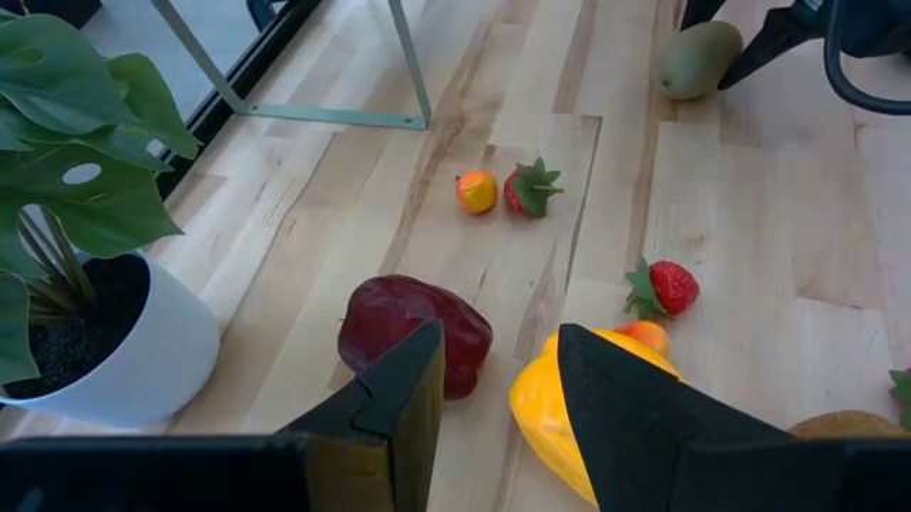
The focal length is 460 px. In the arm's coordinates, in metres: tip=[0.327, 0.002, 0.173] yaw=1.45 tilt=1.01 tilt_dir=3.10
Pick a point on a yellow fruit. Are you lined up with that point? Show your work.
Yellow fruit: at (547, 410)
Going straight down, the gripper lands at: (517, 487)
Gap right in the picture ≈ 0.016 m
Gap up in the picture ≈ 0.019 m
Picture right, in the arm's axes = (cos(yaw), sin(yaw)) = (cos(1.45), sin(1.45)) = (0.121, 0.993)
Picture up, in the arm's axes = (-sin(yaw), cos(yaw)) = (-0.993, 0.121)
Move = gap right × picture right + gap up × picture up = 0.016 × (0.121, 0.993) + 0.019 × (-0.993, 0.121) = (-0.017, 0.018) m
Target = tip + move = (0.327, 0.002) + (-0.017, 0.018) = (0.310, 0.020) m
Length of the move = √((-0.017)² + 0.018²) = 0.025 m
Lined up (within 0.02 m)? 0.025 ≥ 0.02, so no
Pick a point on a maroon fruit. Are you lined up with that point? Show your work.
Maroon fruit: at (389, 310)
Going straight down, the gripper lands at: (517, 487)
Gap right in the picture ≈ -0.059 m
Gap up in the picture ≈ 0.074 m
Picture right, in the arm's axes = (cos(yaw), sin(yaw)) = (cos(1.45), sin(1.45)) = (0.121, 0.993)
Picture up, in the arm's axes = (-sin(yaw), cos(yaw)) = (-0.993, 0.121)
Move = gap right × picture right + gap up × picture up = -0.059 × (0.121, 0.993) + 0.074 × (-0.993, 0.121) = (-0.081, -0.050) m
Target = tip + move = (0.327, 0.002) + (-0.081, -0.050) = (0.246, -0.048) m
Length of the move = √((-0.081)² + (-0.050)²) = 0.095 m
Lined up (within 0.02 m)? 0.095 ≥ 0.02, so no
